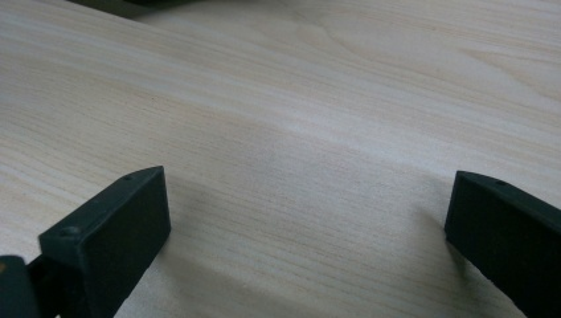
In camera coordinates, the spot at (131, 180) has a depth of 85 mm.
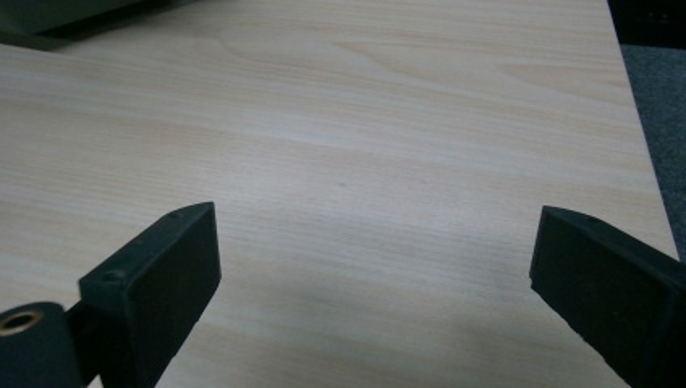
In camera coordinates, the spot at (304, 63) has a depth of 220 mm.
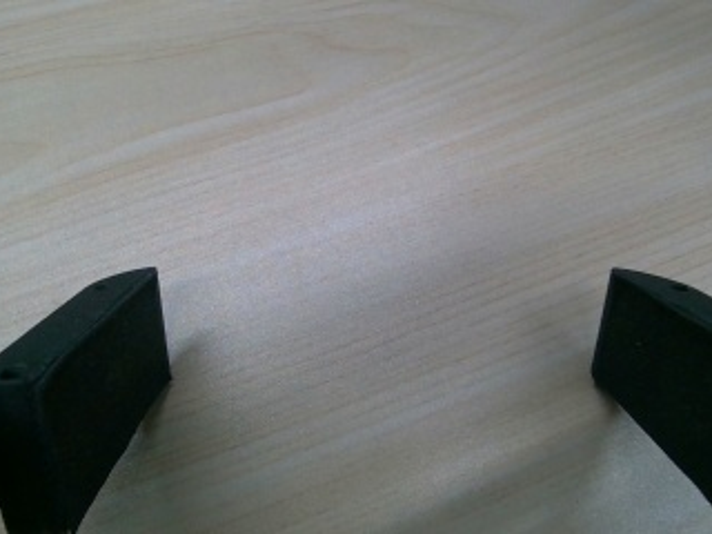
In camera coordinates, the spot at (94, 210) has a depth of 135 mm.
